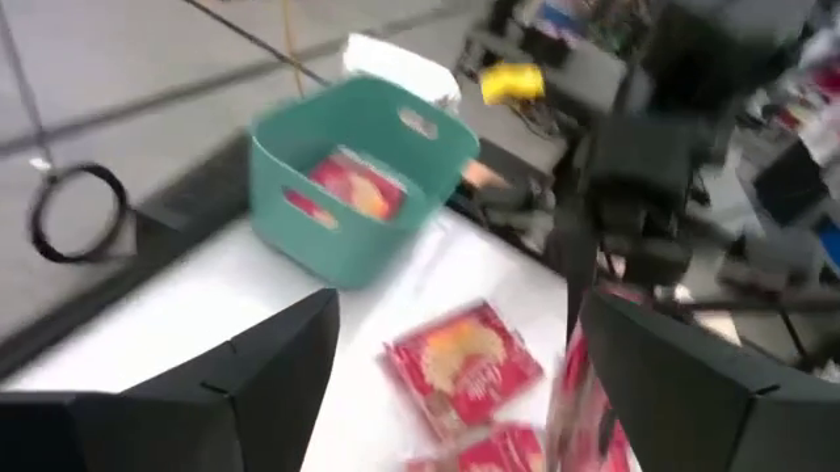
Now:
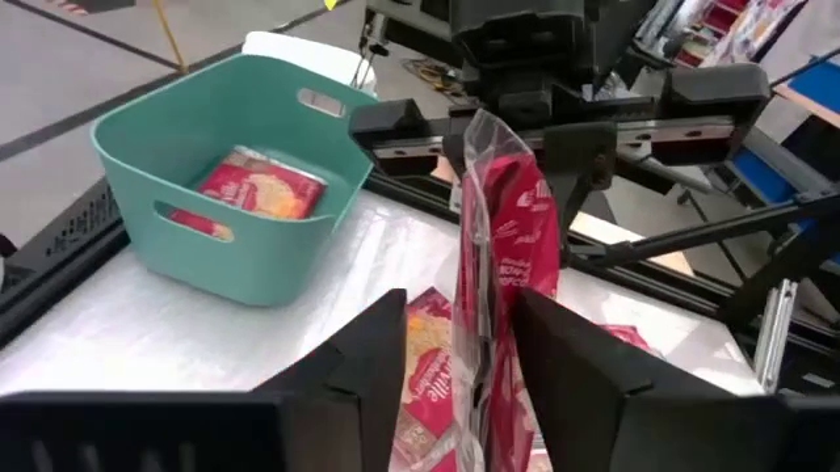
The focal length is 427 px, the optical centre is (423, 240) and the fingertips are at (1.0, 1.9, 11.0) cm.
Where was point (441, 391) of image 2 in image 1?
[479, 391]
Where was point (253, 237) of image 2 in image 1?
[353, 230]
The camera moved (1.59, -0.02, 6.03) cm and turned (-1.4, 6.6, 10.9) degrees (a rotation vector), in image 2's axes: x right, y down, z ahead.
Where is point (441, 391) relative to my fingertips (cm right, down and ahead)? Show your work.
Match in image 1: (479, 391)
Lens distortion: small
With the camera's turn undone = (479, 391) rotated by (1.4, -6.6, -10.9) degrees = (455, 369)
Shift in y = 369 - 391 = -22 px
Pixels from centre = 369 - 240 = 129 px
Depth = (focal length * move down - pixels from centre * move ahead) / shift = (427 * (-0.02) - 129 * 6.03) / (-22) = (-8.54 - 777.87) / (-22) = -786.41 / (-22) = 35.7 cm
Right of the camera = (x - centre x) * depth / focal length = (441 - 423) * 35.7 / 427 = 1.5 cm
Down from the camera = (y - centre y) * depth / focal length = (391 - 240) * 35.7 / 427 = 12.6 cm
Offset = (right, down, depth) - fingertips = (1.5, 12.6, 35.7) - (1.0, 1.9, 11.0) = (0.5, 10.7, 24.7) cm
Is that point where the fingertips would close? no
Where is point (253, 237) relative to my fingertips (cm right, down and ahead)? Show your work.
Match in image 1: (353, 230)
Lens distortion: small
With the camera's turn undone = (353, 230) rotated by (1.4, -6.6, -10.9) degrees = (300, 238)
Shift in x = 300 - 253 = 47 px
Pixels from centre = 300 - 423 = -123 px
Depth = (focal length * move right - pixels from centre * move ahead) / shift = (427 * 1.59 - (-123) * 6.03) / 47 = (678.93 - (-741.69)) / 47 = 1420.62 / 47 = 30.2 cm
Right of the camera = (x - centre x) * depth / focal length = (253 - 423) * 30.2 / 427 = -12.0 cm
Down from the camera = (y - centre y) * depth / focal length = (237 - 240) * 30.2 / 427 = -0.2 cm
Offset = (right, down, depth) - fingertips = (-12.0, -0.2, 30.2) - (1.0, 1.9, 11.0) = (-13.0, -2.1, 19.2) cm
Is that point where the fingertips would close? no
